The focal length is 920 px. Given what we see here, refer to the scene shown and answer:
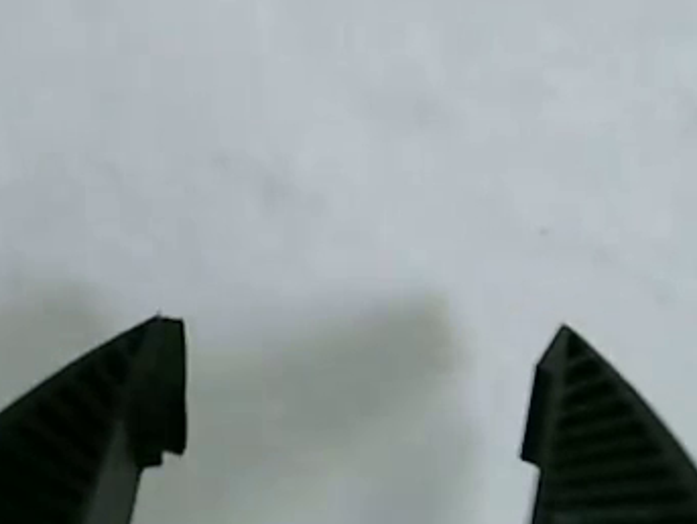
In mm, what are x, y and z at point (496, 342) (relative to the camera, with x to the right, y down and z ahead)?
(22, 12, 142)

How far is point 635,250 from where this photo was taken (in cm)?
14.4

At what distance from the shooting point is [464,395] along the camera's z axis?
0.14 metres

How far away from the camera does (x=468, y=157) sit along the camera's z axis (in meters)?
0.14

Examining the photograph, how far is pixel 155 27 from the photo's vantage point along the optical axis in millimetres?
142

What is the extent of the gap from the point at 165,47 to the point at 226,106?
0.01 meters

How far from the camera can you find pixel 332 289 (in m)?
0.14

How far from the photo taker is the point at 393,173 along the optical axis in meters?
0.14

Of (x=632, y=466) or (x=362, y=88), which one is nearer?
(x=632, y=466)

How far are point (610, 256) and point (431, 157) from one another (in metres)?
0.03

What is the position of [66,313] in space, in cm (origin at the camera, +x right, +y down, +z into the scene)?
(-4.3, 0.8, 13.8)

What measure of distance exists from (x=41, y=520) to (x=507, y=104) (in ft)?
0.30

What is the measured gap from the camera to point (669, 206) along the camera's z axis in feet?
0.48

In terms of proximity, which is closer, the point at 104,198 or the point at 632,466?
the point at 632,466

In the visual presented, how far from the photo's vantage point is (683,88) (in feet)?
0.48

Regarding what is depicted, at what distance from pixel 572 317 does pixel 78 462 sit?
77mm

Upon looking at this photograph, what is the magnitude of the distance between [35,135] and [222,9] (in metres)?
0.04

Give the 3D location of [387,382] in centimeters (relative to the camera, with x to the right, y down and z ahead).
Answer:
(0.6, 1.8, 14.0)

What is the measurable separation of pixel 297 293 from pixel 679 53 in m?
0.07

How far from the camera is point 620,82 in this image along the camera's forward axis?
0.15m
